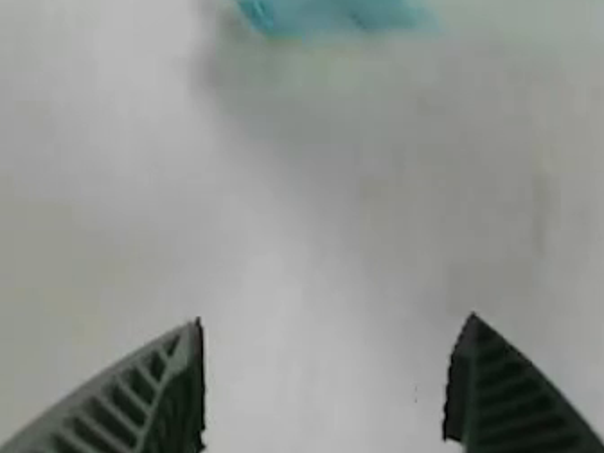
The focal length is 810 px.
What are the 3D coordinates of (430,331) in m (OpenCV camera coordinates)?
(0.036, 0.030, 0.235)

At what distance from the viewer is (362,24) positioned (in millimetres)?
256

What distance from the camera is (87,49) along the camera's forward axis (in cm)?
27.8

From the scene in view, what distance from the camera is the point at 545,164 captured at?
0.771 ft

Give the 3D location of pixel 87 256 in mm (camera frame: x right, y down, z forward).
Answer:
(-71, 10, 265)

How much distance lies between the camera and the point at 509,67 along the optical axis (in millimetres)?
242

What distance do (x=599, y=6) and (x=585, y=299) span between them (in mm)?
85

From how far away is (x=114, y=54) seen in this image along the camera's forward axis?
0.28 meters

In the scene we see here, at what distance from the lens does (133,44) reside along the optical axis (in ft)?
0.90

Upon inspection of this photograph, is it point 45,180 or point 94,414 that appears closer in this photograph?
point 94,414

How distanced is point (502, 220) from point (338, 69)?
0.224ft

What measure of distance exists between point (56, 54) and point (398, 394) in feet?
0.54

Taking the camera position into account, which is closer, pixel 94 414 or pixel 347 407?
pixel 94 414

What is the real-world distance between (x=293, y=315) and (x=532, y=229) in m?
0.07

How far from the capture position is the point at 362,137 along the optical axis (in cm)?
24.9

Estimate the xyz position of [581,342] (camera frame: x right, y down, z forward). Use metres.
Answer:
(0.074, 0.031, 0.226)

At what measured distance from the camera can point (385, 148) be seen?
0.811 ft

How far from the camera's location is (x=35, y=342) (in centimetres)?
26.5

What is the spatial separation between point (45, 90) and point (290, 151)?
0.09 meters

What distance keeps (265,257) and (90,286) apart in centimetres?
6.0

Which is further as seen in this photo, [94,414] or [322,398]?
[322,398]
